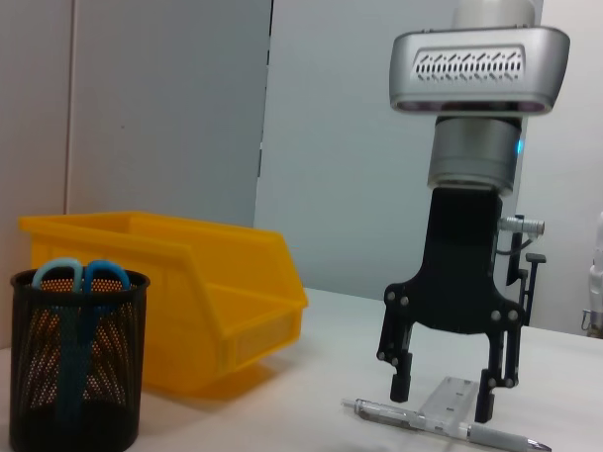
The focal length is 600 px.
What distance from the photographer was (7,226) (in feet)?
1.751

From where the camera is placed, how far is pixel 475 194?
35.7cm

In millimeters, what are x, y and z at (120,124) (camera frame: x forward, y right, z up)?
(651, -195, 110)

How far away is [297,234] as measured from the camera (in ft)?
3.174

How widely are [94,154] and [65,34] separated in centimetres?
11.9

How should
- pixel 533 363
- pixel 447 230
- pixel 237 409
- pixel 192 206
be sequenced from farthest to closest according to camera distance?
pixel 192 206 > pixel 533 363 > pixel 237 409 > pixel 447 230

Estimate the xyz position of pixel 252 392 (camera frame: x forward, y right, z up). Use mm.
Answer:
(494, -40, -137)

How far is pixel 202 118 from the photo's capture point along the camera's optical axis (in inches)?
31.29

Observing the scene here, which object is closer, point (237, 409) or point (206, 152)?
point (237, 409)

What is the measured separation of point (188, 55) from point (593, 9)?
2.299 m

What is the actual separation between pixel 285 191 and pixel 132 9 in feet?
1.289

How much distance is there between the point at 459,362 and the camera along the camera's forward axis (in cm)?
61.8

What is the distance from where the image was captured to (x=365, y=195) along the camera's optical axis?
0.946m

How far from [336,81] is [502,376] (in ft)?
2.135

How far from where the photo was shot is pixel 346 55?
935 millimetres

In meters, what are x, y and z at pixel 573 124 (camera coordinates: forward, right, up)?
(2.523, 1.118, 0.419)

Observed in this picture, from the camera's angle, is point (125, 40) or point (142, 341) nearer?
point (142, 341)

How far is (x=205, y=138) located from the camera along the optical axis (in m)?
0.808

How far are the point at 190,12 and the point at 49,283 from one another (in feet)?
1.488

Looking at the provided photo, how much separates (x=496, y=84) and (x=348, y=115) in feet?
2.079

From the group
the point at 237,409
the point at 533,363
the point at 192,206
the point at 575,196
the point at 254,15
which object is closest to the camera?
the point at 237,409

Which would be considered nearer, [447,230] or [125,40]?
[447,230]

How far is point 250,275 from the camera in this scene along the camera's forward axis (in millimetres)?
571
